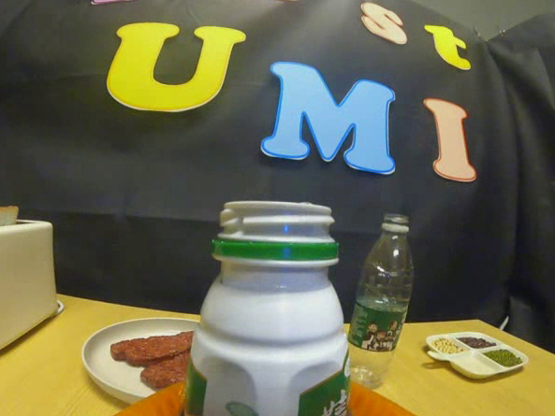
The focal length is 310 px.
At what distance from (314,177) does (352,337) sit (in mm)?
466

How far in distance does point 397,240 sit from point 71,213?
25.27 inches

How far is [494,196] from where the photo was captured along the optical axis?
0.776m

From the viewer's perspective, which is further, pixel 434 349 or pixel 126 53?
pixel 126 53

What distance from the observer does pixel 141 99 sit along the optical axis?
0.634 m

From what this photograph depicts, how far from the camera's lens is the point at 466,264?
29.54 inches

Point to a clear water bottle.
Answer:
[382,307]

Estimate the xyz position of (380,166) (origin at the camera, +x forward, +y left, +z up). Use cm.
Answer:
(73.3, -25.4, 12.4)

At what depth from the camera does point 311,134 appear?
0.714 m

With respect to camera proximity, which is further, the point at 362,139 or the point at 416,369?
the point at 362,139

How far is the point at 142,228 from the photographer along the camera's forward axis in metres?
0.609

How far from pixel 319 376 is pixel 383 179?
71.4 cm

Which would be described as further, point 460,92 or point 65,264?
point 460,92

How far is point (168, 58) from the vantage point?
65.7 centimetres

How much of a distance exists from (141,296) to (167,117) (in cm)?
46.5

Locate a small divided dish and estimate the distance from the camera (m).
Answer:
(477, 355), 0.337 m

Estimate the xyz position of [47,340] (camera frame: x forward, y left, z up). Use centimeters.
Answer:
(28.1, 30.5, -18.3)

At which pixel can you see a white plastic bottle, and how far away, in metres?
(265, 348), 0.077 metres

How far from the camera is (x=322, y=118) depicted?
72.1cm

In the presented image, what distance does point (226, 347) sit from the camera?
3.11 inches
